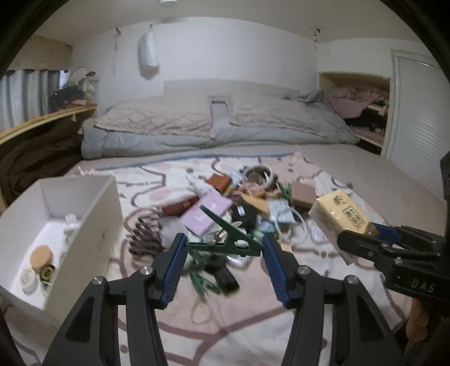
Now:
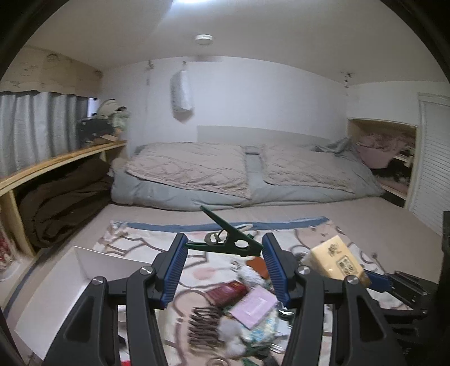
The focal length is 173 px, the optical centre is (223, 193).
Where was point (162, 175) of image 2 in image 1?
[128, 125]
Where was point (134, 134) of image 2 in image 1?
[103, 97]
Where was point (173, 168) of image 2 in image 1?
[139, 117]
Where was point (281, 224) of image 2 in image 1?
[244, 155]
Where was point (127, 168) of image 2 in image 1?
[95, 122]
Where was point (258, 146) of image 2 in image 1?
[224, 95]
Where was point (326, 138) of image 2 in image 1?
[296, 90]
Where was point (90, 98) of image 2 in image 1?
[62, 71]
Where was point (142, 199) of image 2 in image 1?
[110, 149]
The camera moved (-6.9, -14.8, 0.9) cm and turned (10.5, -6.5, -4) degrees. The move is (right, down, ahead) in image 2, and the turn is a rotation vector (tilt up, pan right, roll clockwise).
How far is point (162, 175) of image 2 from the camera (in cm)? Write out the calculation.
Same point in image 1: (128, 125)
Lens distortion: too large to triangulate
Depth: about 85.3 cm
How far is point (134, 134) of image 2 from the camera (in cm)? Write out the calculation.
Same point in image 1: (103, 97)
Lens distortion: too large to triangulate
Depth: about 114.0 cm
